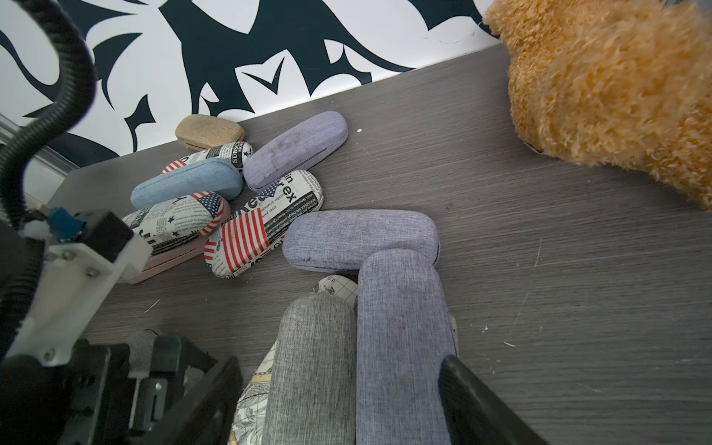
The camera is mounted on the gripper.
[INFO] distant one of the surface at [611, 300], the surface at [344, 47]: the surface at [344, 47]
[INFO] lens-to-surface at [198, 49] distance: 0.42 metres
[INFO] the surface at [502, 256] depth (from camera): 0.23 metres
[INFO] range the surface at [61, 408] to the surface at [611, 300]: 0.36 metres
